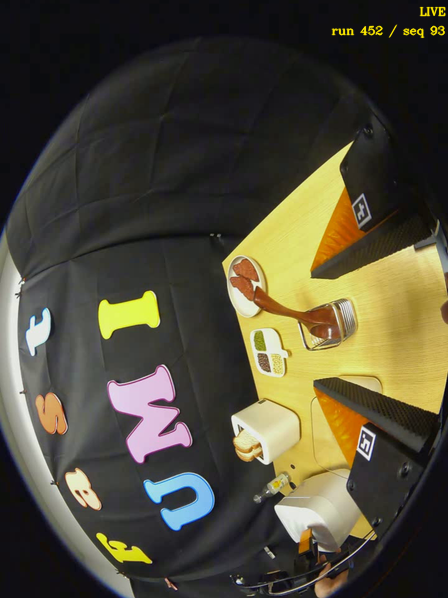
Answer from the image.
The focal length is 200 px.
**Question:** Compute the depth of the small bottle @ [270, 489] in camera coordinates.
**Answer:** Roughly 0.497m.

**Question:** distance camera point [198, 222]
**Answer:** The depth is 0.883m.

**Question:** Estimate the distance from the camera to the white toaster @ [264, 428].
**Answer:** I'd estimate 0.472m.

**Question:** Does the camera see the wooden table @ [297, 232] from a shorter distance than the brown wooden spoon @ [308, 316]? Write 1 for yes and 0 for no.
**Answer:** 0

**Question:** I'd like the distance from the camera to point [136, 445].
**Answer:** About 0.559m.

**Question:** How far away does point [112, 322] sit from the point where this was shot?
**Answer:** I'd estimate 0.690m.

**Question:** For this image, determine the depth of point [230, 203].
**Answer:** It's 0.815m away.

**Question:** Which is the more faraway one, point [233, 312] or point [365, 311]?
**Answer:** Point [233, 312] sits farther back.

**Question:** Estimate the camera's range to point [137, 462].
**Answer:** It's roughly 0.526m from the lens.

